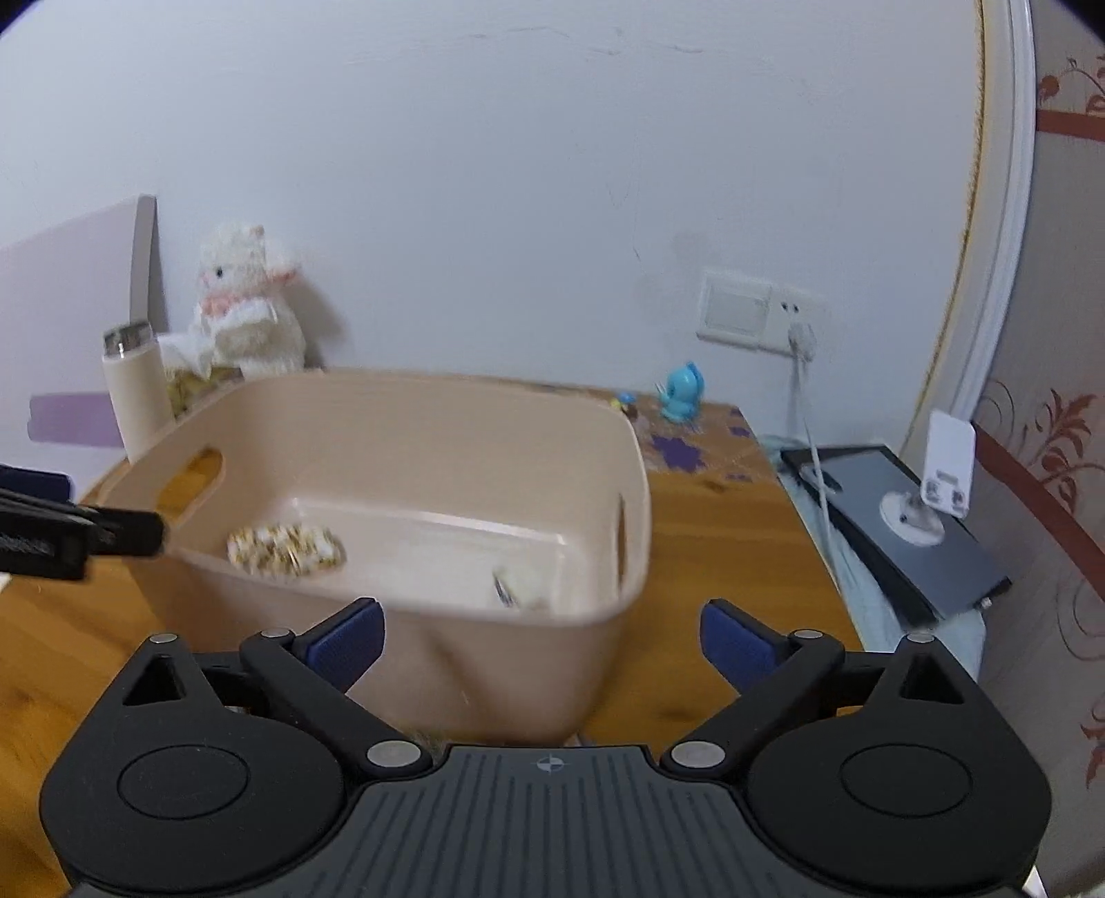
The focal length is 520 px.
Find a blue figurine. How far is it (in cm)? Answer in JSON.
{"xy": [681, 394], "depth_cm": 59.3}
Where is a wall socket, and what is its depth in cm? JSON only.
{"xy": [757, 315], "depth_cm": 61.1}
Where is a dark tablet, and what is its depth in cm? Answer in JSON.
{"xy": [949, 572], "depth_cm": 46.3}
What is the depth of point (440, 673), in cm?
21.2
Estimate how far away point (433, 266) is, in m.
0.597
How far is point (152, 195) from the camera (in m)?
0.507
